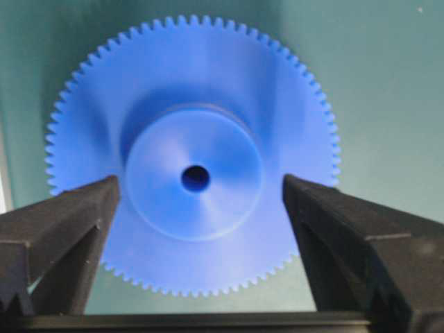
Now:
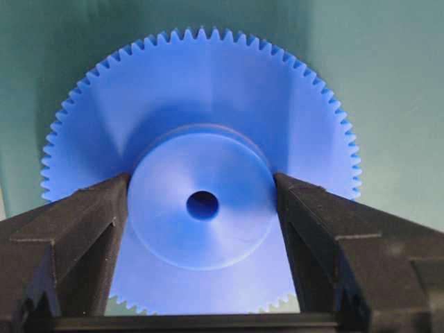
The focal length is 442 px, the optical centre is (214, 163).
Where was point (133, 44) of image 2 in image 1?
[132, 29]
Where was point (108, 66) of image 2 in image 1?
[109, 49]
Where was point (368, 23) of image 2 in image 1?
[340, 12]
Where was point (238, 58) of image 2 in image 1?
[223, 41]
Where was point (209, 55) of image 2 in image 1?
[197, 38]
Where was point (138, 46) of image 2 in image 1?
[136, 30]
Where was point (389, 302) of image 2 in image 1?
on the gripper
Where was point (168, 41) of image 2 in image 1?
[163, 26]
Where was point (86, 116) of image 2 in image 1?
[86, 95]
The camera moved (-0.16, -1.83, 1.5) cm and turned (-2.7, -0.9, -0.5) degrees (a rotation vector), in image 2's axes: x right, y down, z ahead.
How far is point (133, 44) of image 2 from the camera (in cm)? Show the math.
Match in image 1: (132, 29)
Lens distortion: small
Corrected for the turn = (132, 29) rotated by (2.7, 0.9, 0.5) degrees = (139, 6)
Disparity in y = 6 - 44 = -38 px
Pixels from centre = 6 - 163 = -157 px
Depth = (focal length * move down - pixels from centre * move ahead) / disparity = (442 * (-1.83) - (-157) * 1.5) / (-38) = (-808.86 - (-235.5)) / (-38) = -573.36 / (-38) = 15.1 cm
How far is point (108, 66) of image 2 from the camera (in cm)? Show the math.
Match in image 1: (109, 49)
Lens distortion: small
Corrected for the turn = (109, 49) rotated by (2.7, 0.9, 0.5) degrees = (116, 26)
Disparity in y = 26 - 66 = -40 px
Pixels from centre = 26 - 163 = -137 px
Depth = (focal length * move down - pixels from centre * move ahead) / disparity = (442 * (-1.83) - (-137) * 1.5) / (-40) = (-808.86 - (-205.5)) / (-40) = -603.36 / (-40) = 15.1 cm
